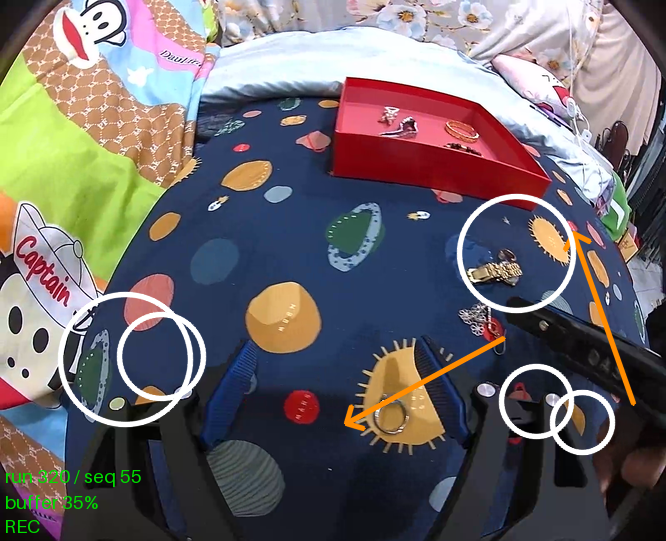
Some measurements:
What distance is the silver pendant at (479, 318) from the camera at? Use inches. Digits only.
6.3
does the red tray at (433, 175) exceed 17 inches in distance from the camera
No
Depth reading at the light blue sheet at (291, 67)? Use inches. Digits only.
15.3
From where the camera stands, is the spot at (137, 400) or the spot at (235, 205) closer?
spot at (137, 400)
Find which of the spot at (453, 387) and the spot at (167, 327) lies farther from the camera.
spot at (167, 327)
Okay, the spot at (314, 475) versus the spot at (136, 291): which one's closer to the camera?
spot at (314, 475)
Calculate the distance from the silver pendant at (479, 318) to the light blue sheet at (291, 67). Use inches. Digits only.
21.0
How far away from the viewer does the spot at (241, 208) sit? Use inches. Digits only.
8.2
